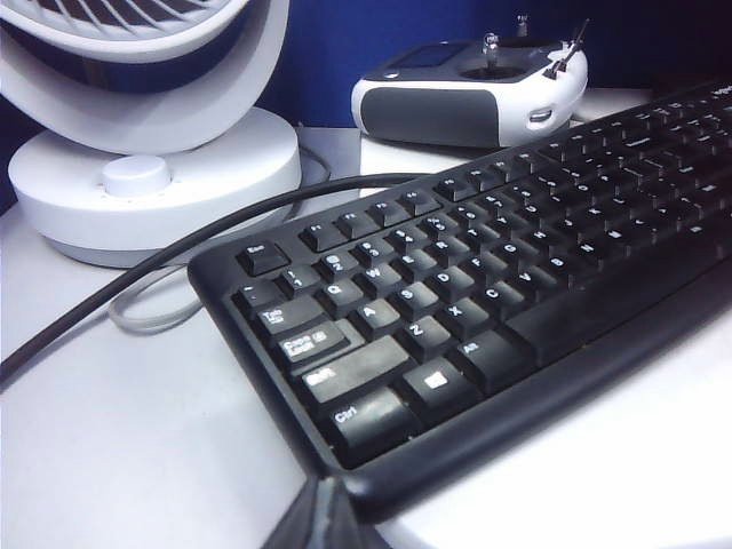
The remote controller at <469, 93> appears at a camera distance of 337 mm.
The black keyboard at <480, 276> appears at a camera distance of 217 mm.
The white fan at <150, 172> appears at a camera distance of 327 mm.
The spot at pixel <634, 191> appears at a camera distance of 273 mm.
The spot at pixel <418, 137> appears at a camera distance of 367 mm.
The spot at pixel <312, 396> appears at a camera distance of 170 mm.
